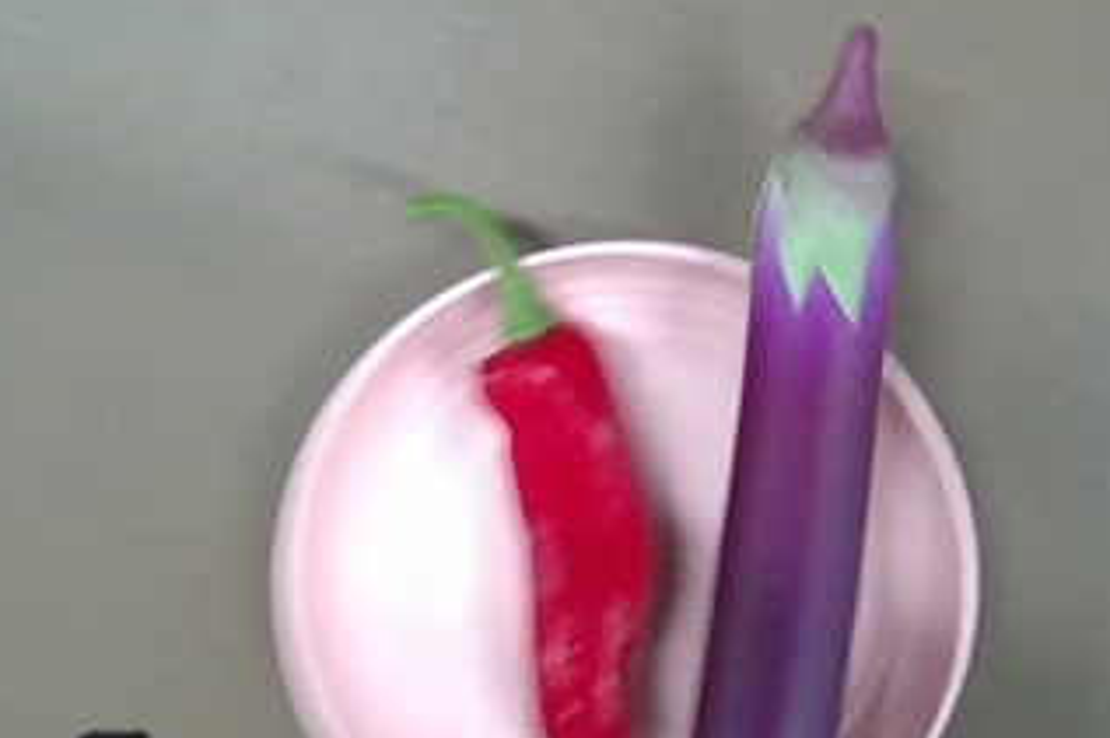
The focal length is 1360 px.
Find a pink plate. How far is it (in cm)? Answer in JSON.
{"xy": [400, 589], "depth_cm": 40.1}
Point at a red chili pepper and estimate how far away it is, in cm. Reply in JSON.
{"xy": [547, 389], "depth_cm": 36.1}
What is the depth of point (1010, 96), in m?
0.40
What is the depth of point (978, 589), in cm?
37.7
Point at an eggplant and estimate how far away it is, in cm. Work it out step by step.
Location: (821, 292)
Opposite edges: (731, 481), (866, 498)
Span in the image = sqrt((866 - 731)^2 + (498 - 481)^2) = 136 px
Actual span ≈ 3.5 cm
Distance from the camera = focal length * actual span / span in the image = 1360 * 3.5 / 136 = 35.0 cm
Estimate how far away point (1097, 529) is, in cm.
40.4
